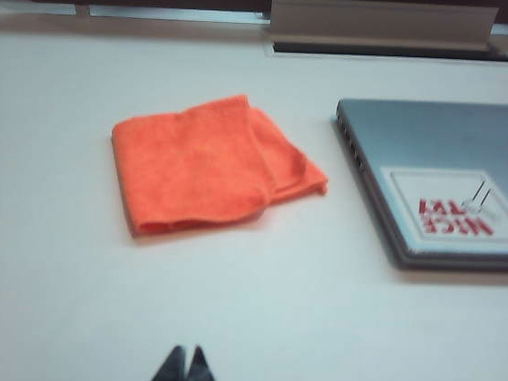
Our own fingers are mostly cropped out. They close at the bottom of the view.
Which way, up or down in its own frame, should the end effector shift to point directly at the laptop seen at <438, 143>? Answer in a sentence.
In the tool frame, the vertical direction toward the laptop seen at <438, 143> is down.
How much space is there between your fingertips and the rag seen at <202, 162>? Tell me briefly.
Something like 27.2 cm.
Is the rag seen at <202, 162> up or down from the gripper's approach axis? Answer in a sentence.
In the gripper's own frame, pointing straight at the rag seen at <202, 162> requires the gripper to move down.
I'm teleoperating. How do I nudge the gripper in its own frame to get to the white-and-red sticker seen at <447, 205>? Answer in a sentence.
In the end effector's own frame, reaching the white-and-red sticker seen at <447, 205> takes a move of 17.3 cm to the right, 7.8 cm down and 20.8 cm forward.
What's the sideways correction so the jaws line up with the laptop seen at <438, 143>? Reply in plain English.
Roughly 20.1 cm to the right for the laptop seen at <438, 143>.
